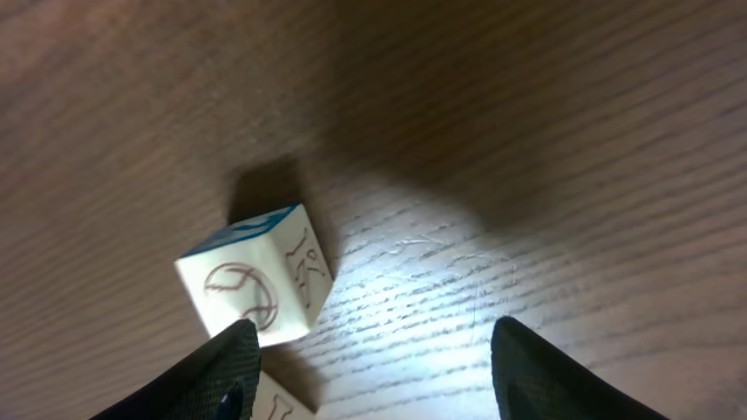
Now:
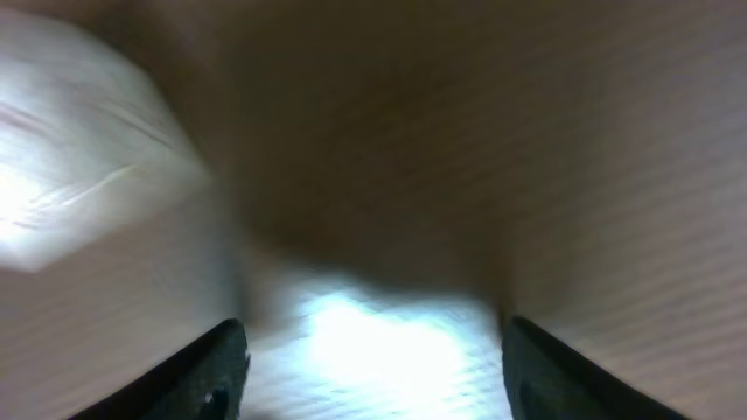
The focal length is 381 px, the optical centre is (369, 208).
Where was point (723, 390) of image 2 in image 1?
[648, 311]
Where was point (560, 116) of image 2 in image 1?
[476, 79]
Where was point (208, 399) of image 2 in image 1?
on the gripper
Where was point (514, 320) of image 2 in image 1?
on the gripper
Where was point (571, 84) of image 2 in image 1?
[481, 53]
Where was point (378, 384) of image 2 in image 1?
[355, 308]
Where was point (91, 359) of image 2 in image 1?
[145, 289]
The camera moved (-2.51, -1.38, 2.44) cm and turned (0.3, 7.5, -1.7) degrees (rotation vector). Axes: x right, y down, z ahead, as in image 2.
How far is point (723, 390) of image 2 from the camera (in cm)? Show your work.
Match in image 1: (648, 311)
Lens distortion: small
Without the rotation = (648, 311) rotated by (-0.3, -7.5, 1.7) degrees = (575, 312)
Parallax in x = 575 − 723 = -148 px
Pixels from centre = 575 − 369 = 206 px
Depth = (focal length × move right − pixels from centre × move ahead) ÷ parallax = (381 × (-2.51) − 206 × 2.44) ÷ (-148) = (-956.31 − 502.64) ÷ (-148) = -1458.95 ÷ (-148) = 9.9 cm
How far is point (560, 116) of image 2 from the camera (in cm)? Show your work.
Match in image 1: (476, 79)
Lens distortion: small
Without the rotation = (476, 79) rotated by (-0.3, -7.5, 1.7) degrees = (427, 87)
Parallax in x = 427 − 560 = -133 px
Pixels from centre = 427 − 369 = 58 px
Depth = (focal length × move right − pixels from centre × move ahead) ÷ parallax = (381 × (-2.51) − 58 × 2.44) ÷ (-133) = (-956.31 − 141.52) ÷ (-133) = -1097.83 ÷ (-133) = 8.3 cm
